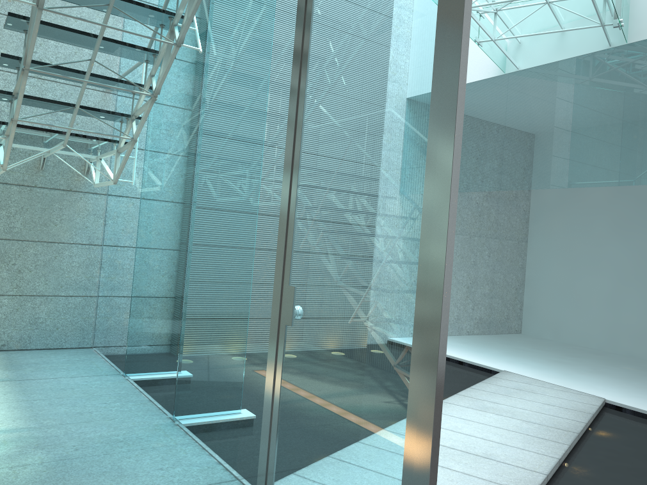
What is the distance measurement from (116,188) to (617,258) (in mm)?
5447

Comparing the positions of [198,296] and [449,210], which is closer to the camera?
[449,210]

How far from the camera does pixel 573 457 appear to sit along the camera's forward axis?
3.05 metres

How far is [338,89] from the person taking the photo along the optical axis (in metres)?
1.89

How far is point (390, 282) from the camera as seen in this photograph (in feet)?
5.27

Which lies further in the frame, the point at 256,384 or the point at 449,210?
the point at 256,384

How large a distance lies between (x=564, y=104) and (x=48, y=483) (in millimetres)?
4392

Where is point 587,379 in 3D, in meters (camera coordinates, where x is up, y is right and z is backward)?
(-1.16, 2.25, -4.87)

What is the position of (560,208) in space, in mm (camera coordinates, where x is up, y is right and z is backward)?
(424, 2991, -7137)

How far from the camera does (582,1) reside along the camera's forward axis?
423cm

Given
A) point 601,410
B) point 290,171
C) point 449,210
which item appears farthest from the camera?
point 601,410

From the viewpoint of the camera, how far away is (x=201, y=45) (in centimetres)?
299

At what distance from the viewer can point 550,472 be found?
105 inches

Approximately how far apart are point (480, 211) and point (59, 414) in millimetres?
5378

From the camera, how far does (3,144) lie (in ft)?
12.4

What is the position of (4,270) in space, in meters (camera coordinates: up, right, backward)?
(-0.21, -2.32, -4.12)

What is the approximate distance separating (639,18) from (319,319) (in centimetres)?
378

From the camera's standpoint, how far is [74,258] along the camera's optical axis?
14.4ft

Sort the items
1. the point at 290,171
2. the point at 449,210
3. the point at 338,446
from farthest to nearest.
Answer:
the point at 290,171 > the point at 338,446 > the point at 449,210

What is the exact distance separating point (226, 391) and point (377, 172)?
1267 millimetres

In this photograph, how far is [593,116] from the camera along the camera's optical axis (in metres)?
4.41

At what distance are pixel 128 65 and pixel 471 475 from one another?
3.62 m

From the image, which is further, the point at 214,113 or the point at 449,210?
the point at 214,113
